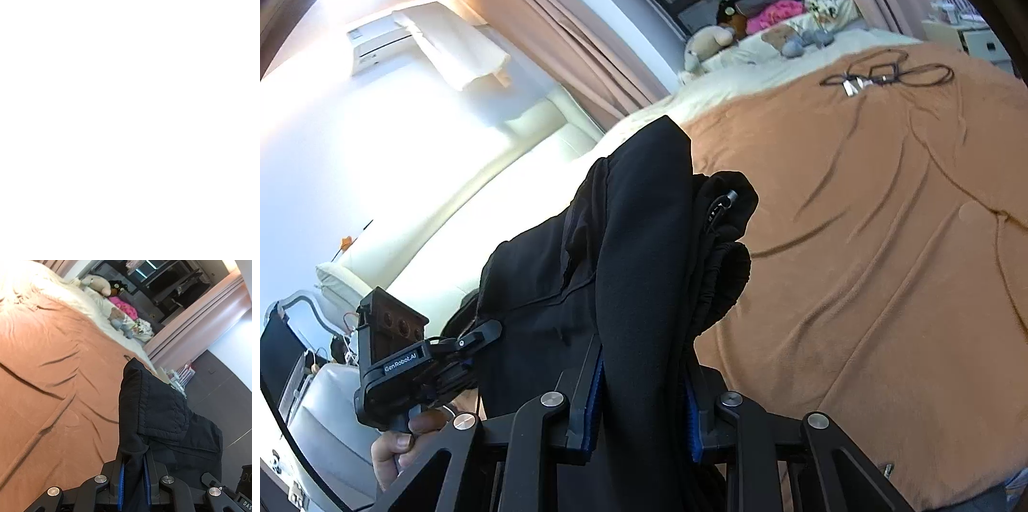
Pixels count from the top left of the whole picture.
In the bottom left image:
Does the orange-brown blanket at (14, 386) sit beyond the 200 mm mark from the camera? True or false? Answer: true
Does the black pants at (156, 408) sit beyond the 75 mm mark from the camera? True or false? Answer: true
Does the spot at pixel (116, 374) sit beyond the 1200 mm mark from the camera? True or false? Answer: false
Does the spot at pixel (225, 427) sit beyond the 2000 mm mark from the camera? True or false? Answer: false
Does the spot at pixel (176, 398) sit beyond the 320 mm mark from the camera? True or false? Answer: false
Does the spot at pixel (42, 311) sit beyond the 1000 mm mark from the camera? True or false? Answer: false
